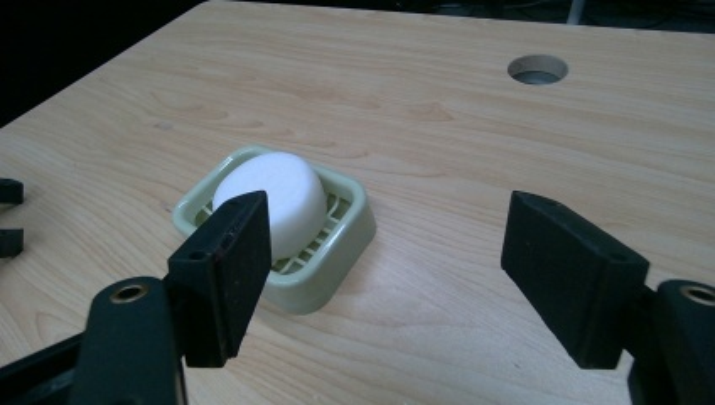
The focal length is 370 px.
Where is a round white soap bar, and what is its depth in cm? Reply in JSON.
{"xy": [277, 172], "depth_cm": 22.1}
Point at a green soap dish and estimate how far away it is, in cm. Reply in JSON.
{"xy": [306, 275], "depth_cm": 19.6}
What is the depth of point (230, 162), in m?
0.272
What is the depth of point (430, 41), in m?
0.390
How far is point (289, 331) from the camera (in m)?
0.211
